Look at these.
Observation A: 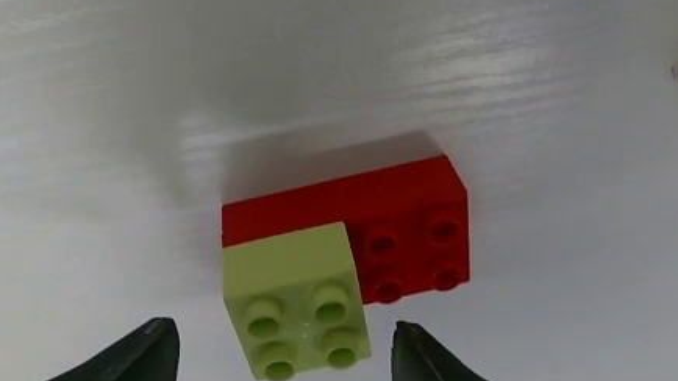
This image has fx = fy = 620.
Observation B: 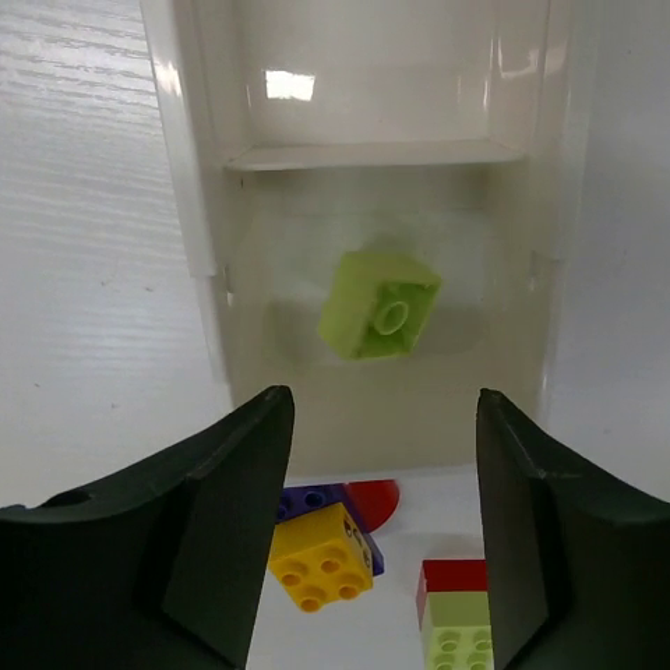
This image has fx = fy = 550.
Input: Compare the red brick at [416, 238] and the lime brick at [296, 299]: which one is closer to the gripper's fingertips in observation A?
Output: The lime brick
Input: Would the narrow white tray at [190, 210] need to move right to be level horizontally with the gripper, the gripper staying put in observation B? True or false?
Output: True
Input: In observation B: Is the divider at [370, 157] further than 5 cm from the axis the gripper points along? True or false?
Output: False
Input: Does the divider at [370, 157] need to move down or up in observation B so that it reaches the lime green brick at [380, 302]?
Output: Down
